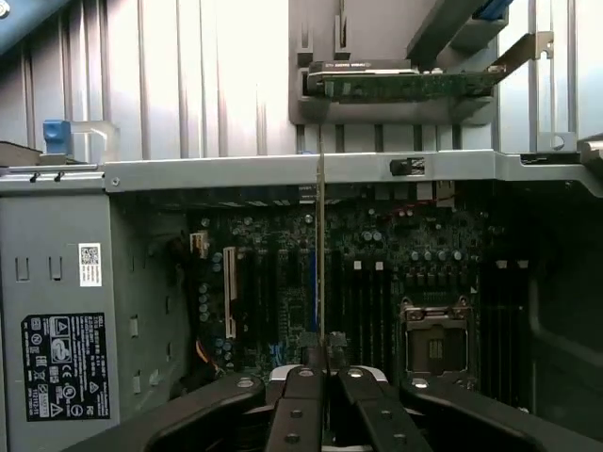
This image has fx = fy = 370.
- In the actual world, the surface at (30, 252) is how far from the surface at (69, 185)?
- 4.7 centimeters
- In the actual world, the surface at (145, 322) is how far from the surface at (545, 177)?
- 28.1 centimeters
- In the actual world, the surface at (584, 182) is how far from the surface at (161, 340)?
- 31.5 centimeters
- What is the distance between the camera and the surface at (161, 340)?
- 29.2 centimeters
- what is distance of the surface at (584, 182) to the camera
- 22.5 centimeters
